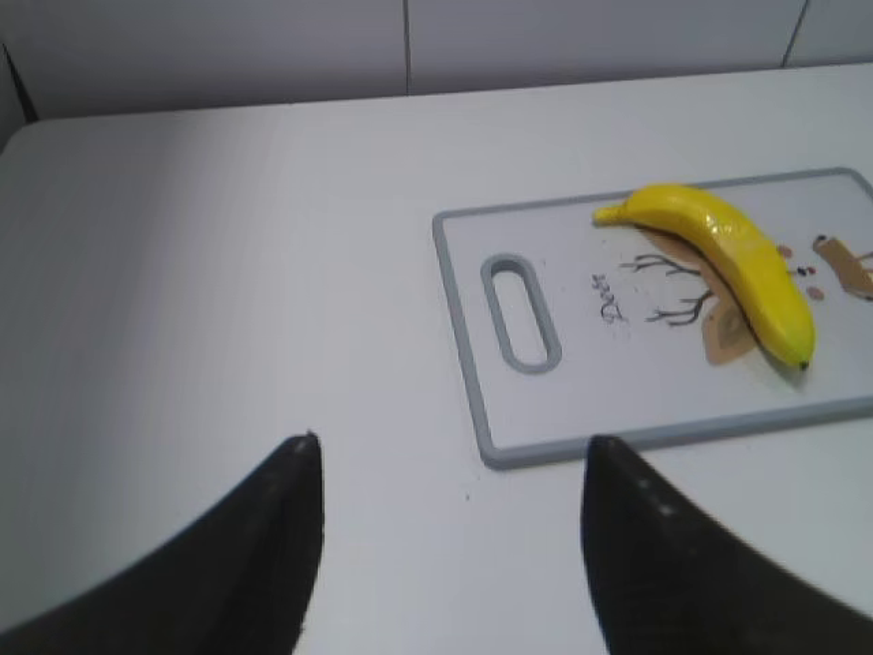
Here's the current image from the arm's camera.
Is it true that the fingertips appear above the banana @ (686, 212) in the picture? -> no
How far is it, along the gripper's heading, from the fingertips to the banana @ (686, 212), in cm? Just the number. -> 39.3
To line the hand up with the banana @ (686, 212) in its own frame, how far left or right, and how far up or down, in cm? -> right 17.9, down 3.6
